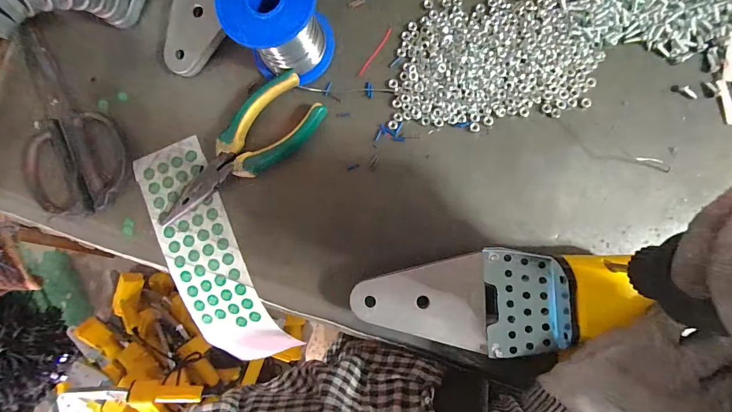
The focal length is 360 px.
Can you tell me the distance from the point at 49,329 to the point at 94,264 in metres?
0.226

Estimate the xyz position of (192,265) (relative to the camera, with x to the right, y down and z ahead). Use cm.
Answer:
(-14.0, 4.8, 29.0)

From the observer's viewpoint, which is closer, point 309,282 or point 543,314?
point 543,314

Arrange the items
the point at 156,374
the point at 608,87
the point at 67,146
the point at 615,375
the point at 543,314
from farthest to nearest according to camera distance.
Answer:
the point at 156,374
the point at 67,146
the point at 608,87
the point at 543,314
the point at 615,375

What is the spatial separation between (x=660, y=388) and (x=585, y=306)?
0.049 m

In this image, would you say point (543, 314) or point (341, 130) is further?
point (341, 130)

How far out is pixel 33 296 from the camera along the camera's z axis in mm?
1048

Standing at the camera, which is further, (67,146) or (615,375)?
(67,146)

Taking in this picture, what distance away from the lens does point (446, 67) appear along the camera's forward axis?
269 mm

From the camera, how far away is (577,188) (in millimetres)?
263

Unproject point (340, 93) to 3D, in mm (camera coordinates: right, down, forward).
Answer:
(-20, -90, 286)

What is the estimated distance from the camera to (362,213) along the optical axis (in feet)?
0.912

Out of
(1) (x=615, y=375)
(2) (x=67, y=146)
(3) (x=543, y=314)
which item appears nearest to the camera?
(1) (x=615, y=375)

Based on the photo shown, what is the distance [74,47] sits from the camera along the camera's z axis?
12.08 inches

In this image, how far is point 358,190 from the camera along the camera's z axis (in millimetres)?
279

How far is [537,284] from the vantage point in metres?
0.233

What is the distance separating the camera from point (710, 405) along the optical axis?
181mm

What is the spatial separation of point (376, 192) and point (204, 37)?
0.606 ft

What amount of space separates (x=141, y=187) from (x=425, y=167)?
22.9cm

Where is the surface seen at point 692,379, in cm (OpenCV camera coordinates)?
(16.6, 8.8, 18.2)

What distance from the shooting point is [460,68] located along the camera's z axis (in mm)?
266

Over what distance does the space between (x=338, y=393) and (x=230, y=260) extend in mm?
131

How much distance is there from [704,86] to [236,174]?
35.3 cm
